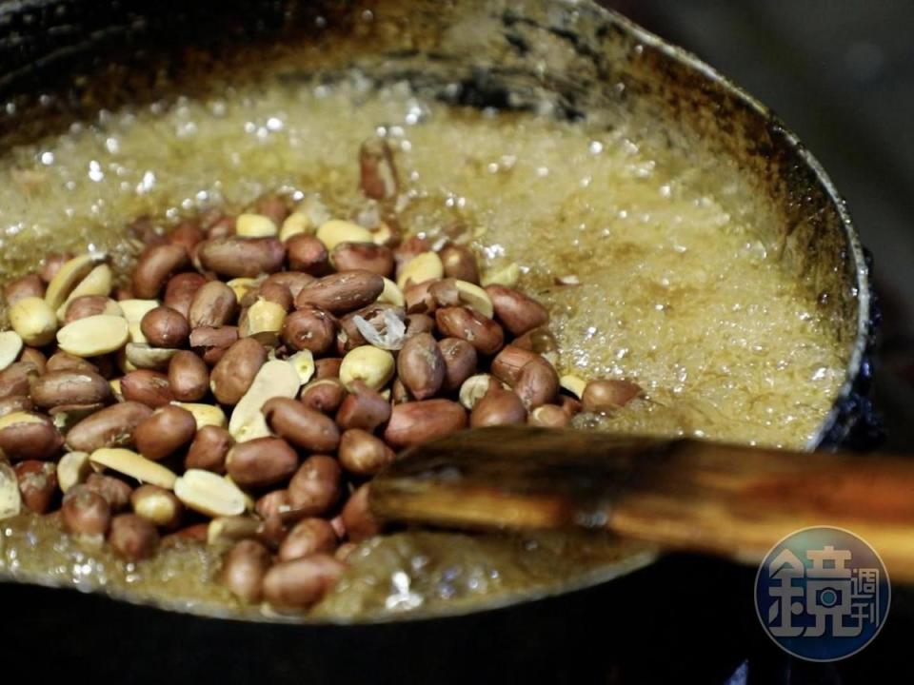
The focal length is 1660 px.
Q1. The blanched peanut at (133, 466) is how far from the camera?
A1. Estimated at 28.6 centimeters.

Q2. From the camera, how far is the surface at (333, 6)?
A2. About 35.1 centimeters from the camera.

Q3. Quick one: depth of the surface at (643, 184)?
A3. It's about 34.0 centimeters away.

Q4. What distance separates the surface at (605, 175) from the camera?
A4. Its depth is about 34.3 centimeters.

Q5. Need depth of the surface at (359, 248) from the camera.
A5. Estimated at 32.9 centimeters.

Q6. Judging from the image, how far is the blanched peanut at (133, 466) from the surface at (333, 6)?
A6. 11.7 centimeters

